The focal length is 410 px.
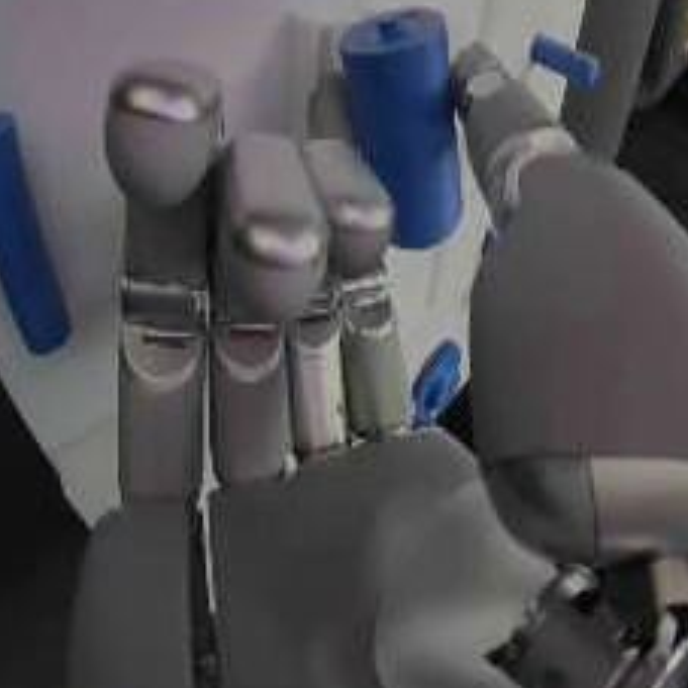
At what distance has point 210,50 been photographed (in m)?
0.101

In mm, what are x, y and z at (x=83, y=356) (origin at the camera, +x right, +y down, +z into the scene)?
(-87, 8, 126)

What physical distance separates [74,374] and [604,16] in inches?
17.23

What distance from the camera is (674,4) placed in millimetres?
781

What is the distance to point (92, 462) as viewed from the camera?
0.149m

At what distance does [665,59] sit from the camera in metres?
0.895

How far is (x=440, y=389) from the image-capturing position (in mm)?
322

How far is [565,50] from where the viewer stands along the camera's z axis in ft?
0.584

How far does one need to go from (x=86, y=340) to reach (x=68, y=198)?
41 millimetres

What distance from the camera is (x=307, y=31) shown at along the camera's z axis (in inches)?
4.55

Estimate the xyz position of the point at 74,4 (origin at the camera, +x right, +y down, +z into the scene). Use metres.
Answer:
(-0.069, -0.059, 0.073)

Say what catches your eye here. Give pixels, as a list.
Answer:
- blue cylinder (398,119)
- long blue peg (10,228)

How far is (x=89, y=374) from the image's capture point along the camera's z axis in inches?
5.15

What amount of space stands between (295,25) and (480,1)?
10.3 centimetres
